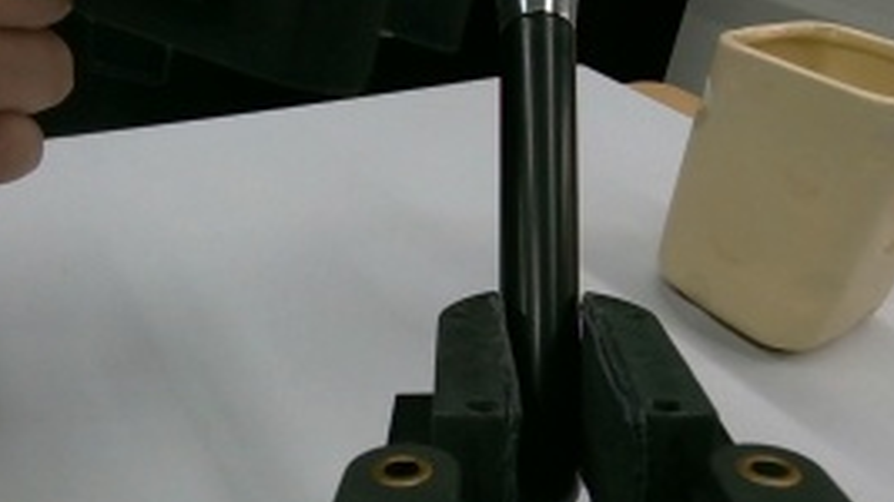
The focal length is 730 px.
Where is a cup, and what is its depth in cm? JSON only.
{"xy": [842, 115], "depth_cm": 23.9}
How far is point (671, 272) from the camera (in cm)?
32.1
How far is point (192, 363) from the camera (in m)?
0.259
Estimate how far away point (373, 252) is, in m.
0.330
